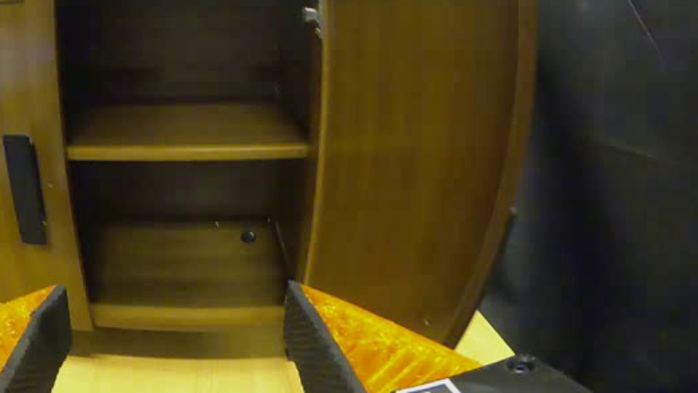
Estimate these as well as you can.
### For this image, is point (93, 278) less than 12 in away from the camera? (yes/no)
No.

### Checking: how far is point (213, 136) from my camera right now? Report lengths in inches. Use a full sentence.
The distance from the camera to point (213, 136) comes out to 19.4 in.

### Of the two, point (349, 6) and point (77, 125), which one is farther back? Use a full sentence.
From the camera's viewpoint, the farther of point (349, 6) and point (77, 125) is point (77, 125).

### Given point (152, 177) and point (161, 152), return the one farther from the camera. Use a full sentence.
Comparing point (152, 177) with point (161, 152), the object at greater depth is point (152, 177).

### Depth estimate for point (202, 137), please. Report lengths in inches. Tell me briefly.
The distance from the camera to point (202, 137) is 19.0 in.

